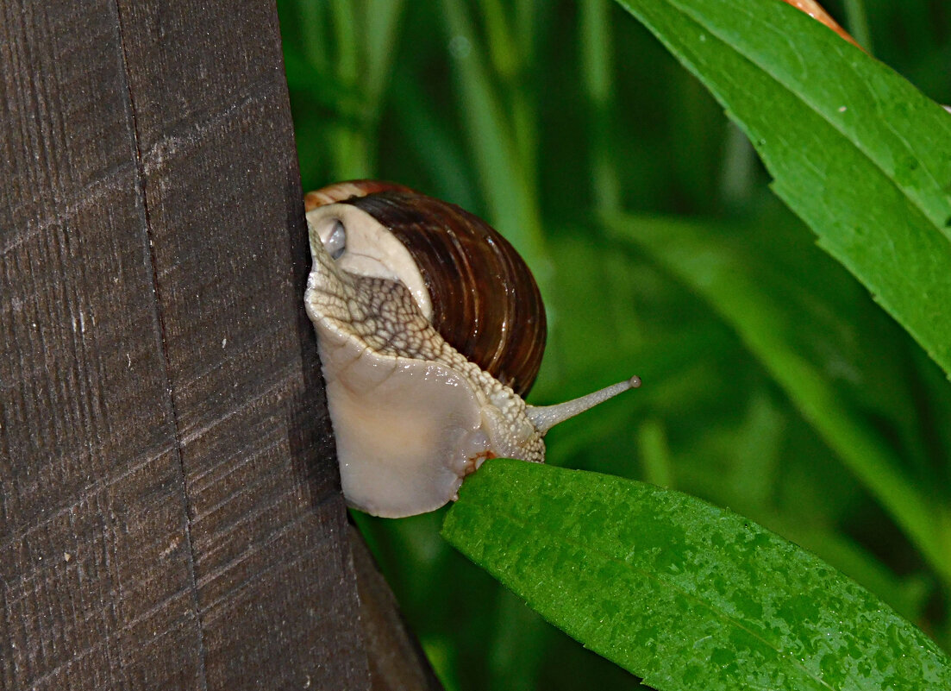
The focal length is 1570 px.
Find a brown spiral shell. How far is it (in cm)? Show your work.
Location: (460, 277)
Edge pixels: (369, 180), (541, 365)
Span in the image = √((541 - 369)² + (365 - 180)²) = 253 px
True span ≈ 3.4 cm
Depth = focal length · true span / span in the image = 1570 · 3.4 / 253 = 21.1 cm
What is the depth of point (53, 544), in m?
0.164
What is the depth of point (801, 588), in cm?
17.1
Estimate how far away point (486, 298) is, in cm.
21.2
